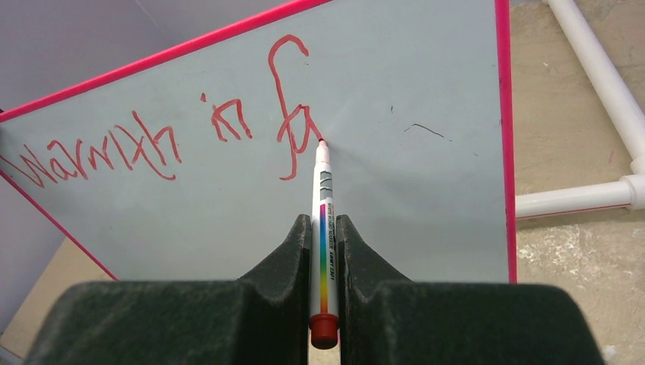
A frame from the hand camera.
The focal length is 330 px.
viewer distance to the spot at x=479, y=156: 19.2 cm
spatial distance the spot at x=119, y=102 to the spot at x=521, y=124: 42.8 cm
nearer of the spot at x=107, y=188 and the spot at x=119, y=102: The spot at x=119, y=102
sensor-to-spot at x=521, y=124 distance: 41.0 cm
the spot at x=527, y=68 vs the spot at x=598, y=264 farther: The spot at x=527, y=68
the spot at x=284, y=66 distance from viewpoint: 18.5 cm
